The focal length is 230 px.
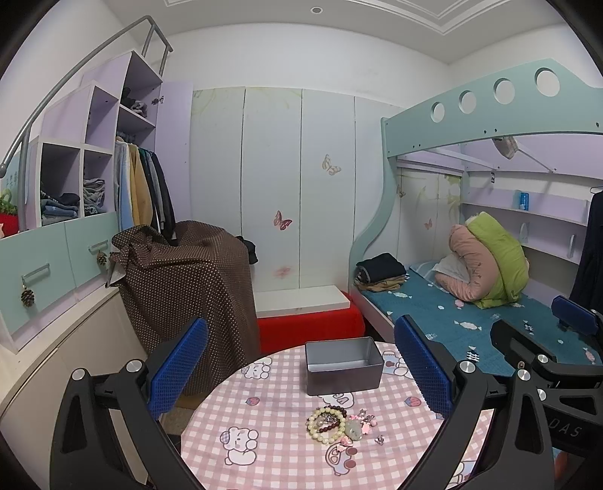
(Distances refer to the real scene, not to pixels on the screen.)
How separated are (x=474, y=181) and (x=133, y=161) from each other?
2587 mm

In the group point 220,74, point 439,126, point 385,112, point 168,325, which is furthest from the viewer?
point 385,112

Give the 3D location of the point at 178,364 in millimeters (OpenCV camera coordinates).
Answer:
(-50, 46, 78)

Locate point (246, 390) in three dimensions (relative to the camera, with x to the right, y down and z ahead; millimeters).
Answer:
(-111, 276, 397)

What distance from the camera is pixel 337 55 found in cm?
137.3

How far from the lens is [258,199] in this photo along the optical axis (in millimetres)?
1539

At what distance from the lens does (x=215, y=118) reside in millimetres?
1341

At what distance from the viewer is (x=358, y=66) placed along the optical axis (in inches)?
56.02

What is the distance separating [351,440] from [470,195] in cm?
223.1

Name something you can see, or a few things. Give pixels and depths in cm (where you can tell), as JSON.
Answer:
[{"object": "pink checked bench", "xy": [271, 445], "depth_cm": 27.4}, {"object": "grey metal tin", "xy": [343, 365]}]

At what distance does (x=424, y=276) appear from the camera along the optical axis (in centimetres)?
168.9

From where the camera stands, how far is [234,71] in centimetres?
127.6

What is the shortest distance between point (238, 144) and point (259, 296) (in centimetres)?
106.1

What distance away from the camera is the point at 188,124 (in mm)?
1259

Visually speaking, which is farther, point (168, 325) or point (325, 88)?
point (325, 88)

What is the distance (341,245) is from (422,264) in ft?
2.456

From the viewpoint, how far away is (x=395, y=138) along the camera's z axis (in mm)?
1415
